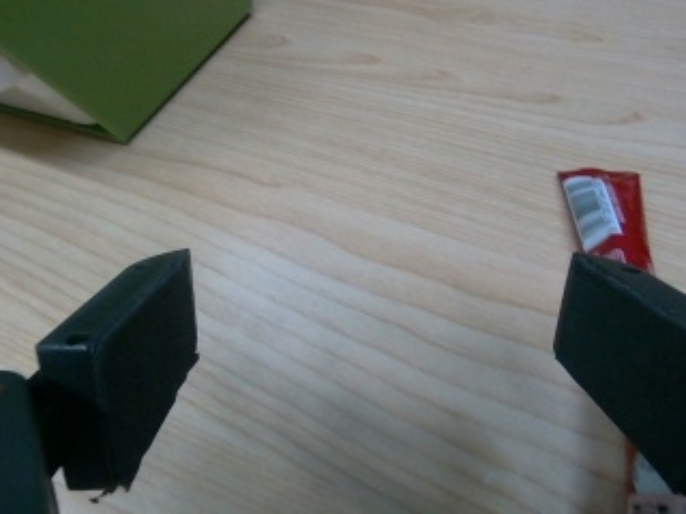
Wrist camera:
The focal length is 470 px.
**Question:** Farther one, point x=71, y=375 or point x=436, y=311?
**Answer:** point x=436, y=311

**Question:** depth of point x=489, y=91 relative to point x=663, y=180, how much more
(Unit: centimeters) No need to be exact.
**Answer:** 4

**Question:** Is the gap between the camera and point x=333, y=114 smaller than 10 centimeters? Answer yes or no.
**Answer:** no

